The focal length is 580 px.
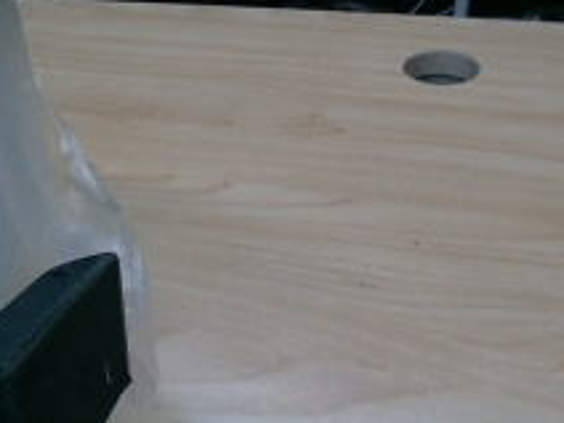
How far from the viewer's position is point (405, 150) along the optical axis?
31.2 centimetres

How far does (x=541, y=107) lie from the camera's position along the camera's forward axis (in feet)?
1.091

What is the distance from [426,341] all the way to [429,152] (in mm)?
126

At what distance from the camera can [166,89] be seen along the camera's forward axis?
390 mm

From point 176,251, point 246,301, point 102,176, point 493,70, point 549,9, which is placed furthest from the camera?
point 549,9

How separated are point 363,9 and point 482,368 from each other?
2.007 meters

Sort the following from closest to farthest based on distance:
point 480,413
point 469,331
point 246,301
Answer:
point 480,413
point 469,331
point 246,301

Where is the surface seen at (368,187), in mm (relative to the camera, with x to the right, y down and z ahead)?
(43, -12, 289)

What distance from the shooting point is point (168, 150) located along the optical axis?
333 mm

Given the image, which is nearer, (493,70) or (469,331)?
(469,331)

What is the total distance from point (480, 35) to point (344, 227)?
225 mm

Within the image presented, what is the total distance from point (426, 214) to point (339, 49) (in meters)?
0.188

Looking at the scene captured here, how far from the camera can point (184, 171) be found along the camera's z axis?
1.032 ft

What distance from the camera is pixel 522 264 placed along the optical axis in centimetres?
24.0

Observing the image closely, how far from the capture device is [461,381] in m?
0.200

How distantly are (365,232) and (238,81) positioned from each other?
0.172 m

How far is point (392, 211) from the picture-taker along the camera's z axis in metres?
0.274

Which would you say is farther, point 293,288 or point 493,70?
point 493,70

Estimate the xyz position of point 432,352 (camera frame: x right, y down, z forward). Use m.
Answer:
(0.056, 0.052, 0.211)

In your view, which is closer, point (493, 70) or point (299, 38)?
point (493, 70)

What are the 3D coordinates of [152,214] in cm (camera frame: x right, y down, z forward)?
(-6.4, 0.2, 28.9)

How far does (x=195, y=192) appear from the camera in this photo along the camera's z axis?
300 millimetres

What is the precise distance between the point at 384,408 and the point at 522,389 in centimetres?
4.9
